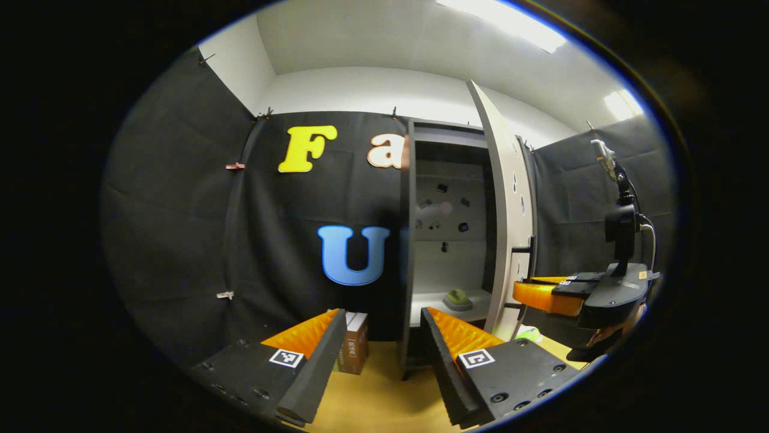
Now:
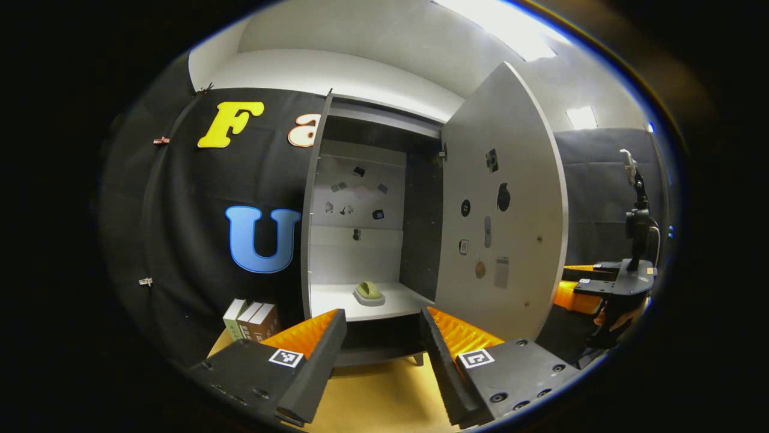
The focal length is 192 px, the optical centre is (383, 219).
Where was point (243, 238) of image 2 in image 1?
[335, 255]
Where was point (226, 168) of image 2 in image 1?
[312, 190]
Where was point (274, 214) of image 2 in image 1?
[364, 232]
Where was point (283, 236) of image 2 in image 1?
[374, 251]
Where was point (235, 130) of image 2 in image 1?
[315, 154]
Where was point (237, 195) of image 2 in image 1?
[326, 216]
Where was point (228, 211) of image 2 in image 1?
[320, 231]
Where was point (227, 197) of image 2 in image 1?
[316, 218]
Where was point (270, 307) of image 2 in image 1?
[363, 315]
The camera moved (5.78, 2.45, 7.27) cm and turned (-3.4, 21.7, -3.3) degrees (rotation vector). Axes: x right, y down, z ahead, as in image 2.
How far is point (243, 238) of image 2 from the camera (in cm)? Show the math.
In image 1: (335, 255)
Lens distortion: too large to triangulate
Depth by eye: about 67.4 cm
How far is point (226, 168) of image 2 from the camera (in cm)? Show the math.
In image 1: (312, 190)
Lens distortion: too large to triangulate
Depth by eye: about 62.3 cm
